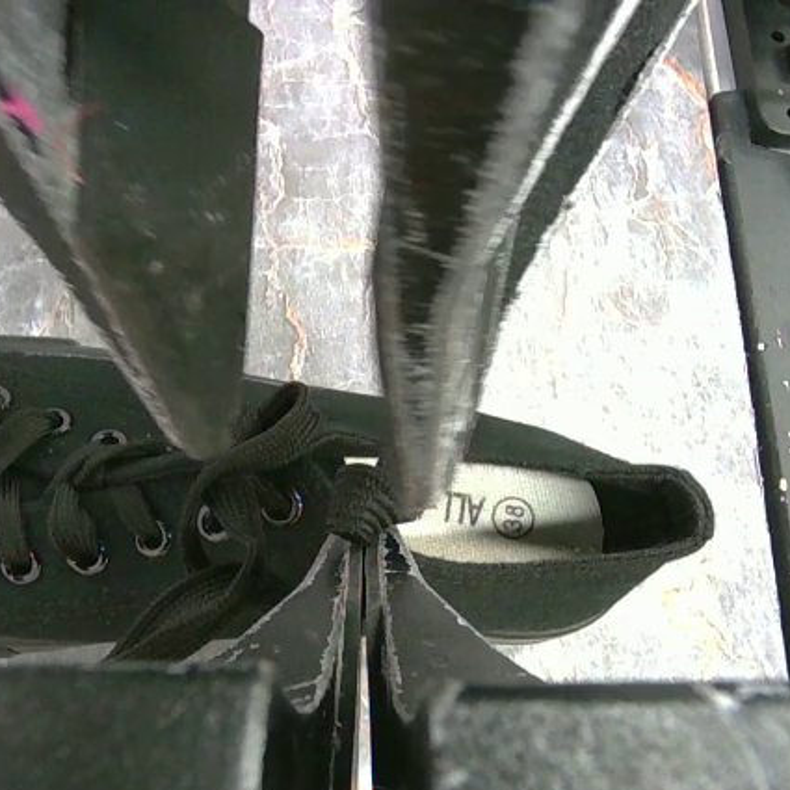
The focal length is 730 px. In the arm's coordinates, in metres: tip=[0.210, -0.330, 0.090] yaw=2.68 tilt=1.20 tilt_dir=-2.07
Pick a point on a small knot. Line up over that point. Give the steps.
Small knot: pixel (361, 512)
Going straight down, the gripper lands at: (366, 539)
Offset right in the image ≈ -0.003 m
Offset up in the image ≈ 0.000 m
Image right, in the arm's axes = (cos(yaw), sin(yaw)) = (cos(2.68), sin(2.68)) = (-0.895, 0.445)
Image up, in the arm's axes = (-sin(yaw), cos(yaw)) = (-0.445, -0.895)
Move = offset right × image right + offset up × image up = -0.003 × (-0.895, 0.445) + 0.000 × (-0.445, -0.895) = (0.003, -0.001) m
New position = tip + move = (0.210, -0.330) + (0.003, -0.001) = (0.213, -0.331) m
Distance to move = √(0.003² + (-0.001)²) = 0.003 m
Lined up already (within 0.02 m)? 0.003 < 0.02, so yes
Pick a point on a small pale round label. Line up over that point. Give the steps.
Small pale round label: pixel (510, 512)
Going straight down, the gripper lands at: (366, 539)
Offset right in the image ≈ 0.048 m
Offset up in the image ≈ 0.022 m
Image right, in the arm's axes = (cos(yaw), sin(yaw)) = (cos(2.68), sin(2.68)) = (-0.895, 0.445)
Image up, in the arm's axes = (-sin(yaw), cos(yaw)) = (-0.445, -0.895)
Move = offset right × image right + offset up × image up = 0.048 × (-0.895, 0.445) + 0.022 × (-0.445, -0.895) = (-0.053, 0.002) m
New position = tip + move = (0.210, -0.330) + (-0.053, 0.002) = (0.157, -0.328) m
Distance to move = √((-0.053)² + 0.002²) = 0.053 m
Lined up already (within 0.02 m)? 0.053 ≥ 0.02, so no
